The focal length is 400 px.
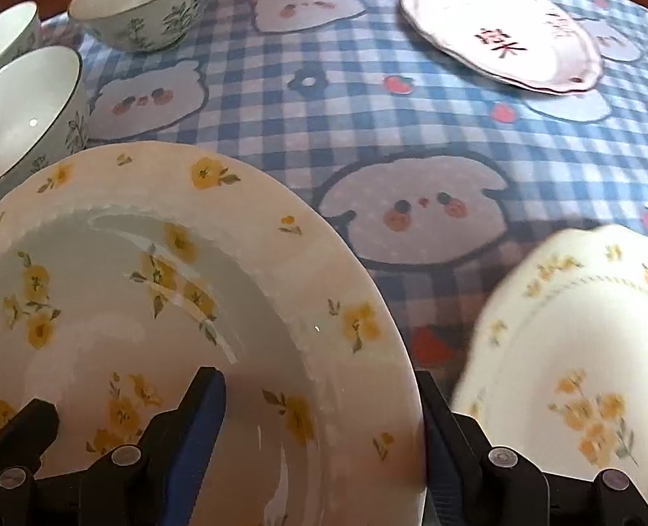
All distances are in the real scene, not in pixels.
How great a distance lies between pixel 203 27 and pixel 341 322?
1.061ft

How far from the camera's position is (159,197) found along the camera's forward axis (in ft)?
0.384

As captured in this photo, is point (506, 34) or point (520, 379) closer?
point (520, 379)

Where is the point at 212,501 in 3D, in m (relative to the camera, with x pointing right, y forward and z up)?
(-0.035, 0.108, -0.075)

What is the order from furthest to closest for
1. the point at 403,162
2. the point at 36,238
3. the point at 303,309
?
the point at 403,162
the point at 36,238
the point at 303,309

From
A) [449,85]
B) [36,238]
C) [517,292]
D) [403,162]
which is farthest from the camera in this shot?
[449,85]

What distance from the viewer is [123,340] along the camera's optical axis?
12.9cm

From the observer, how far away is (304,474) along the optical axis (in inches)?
3.83

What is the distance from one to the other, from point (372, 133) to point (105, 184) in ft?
0.573

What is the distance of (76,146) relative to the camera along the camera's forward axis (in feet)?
0.663

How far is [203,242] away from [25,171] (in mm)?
144

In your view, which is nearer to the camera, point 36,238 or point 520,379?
point 36,238

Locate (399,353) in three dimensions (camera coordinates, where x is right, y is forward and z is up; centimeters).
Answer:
(1.9, 9.7, -2.2)

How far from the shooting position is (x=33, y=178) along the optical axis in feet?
0.413

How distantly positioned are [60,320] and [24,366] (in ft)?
0.094

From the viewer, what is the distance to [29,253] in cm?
12.4

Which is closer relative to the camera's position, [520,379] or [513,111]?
[520,379]

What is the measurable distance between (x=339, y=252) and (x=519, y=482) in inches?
2.80

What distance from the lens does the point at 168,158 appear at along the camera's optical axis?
122mm

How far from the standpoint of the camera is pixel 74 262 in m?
0.128

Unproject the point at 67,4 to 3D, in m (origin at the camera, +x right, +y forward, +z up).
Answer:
(-0.299, 0.329, 0.311)

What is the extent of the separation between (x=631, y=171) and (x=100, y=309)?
1.160ft

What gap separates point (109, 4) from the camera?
26.1cm
